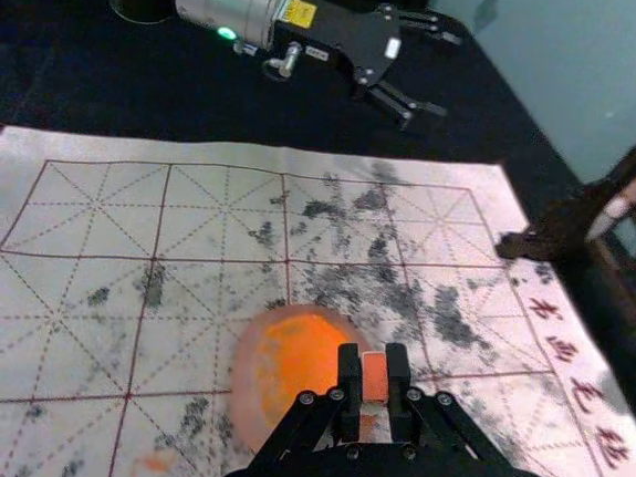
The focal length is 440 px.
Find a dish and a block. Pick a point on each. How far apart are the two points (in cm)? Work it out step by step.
Dish: at (249, 386), depth ≈ 26.4 cm
Block: at (375, 367), depth ≈ 15.9 cm
Offset across the image ≈ 8.5 cm
Depth offset = 26.4 - 15.9 = 10.5 cm
Straight-line distance = √(offset across the image² + depth offset²) = √(8.5² + 10.5²) = 13.5 cm
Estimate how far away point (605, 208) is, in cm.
33.0
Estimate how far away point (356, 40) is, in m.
0.336
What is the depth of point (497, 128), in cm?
55.3
